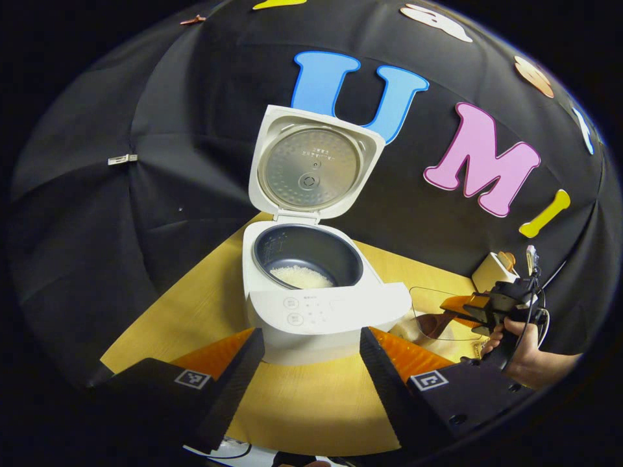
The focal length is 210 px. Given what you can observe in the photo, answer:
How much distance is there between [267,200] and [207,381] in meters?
0.38

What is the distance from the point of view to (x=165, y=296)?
33.3 centimetres

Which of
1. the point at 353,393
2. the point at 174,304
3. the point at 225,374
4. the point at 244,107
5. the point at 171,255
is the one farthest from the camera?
the point at 171,255

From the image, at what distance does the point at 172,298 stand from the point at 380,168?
61.7 centimetres

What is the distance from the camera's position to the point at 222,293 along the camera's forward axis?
0.40 m

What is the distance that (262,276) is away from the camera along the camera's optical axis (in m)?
0.30

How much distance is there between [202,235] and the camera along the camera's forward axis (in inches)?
29.71

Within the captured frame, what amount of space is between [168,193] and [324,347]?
0.70 metres

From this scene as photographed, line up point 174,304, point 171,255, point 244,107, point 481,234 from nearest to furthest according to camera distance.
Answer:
point 174,304, point 244,107, point 481,234, point 171,255

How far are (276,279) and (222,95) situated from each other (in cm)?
59.8

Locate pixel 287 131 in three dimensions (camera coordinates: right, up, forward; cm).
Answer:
(-4.1, 20.0, 32.0)

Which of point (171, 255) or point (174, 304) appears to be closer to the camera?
point (174, 304)

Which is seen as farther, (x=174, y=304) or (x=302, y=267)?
(x=302, y=267)

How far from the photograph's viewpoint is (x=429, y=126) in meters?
0.40

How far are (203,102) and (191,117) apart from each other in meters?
0.07

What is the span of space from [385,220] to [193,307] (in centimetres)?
59.9

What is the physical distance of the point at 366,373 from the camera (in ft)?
0.98

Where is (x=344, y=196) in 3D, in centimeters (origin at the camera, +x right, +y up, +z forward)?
(7.3, 9.5, 45.3)

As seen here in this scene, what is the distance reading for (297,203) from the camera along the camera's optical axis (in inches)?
17.33

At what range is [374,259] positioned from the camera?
0.68 meters

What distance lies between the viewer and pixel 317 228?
0.46 metres

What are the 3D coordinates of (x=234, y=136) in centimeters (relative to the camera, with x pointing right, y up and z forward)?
(-23.1, 33.3, 53.4)

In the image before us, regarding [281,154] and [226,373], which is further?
[281,154]
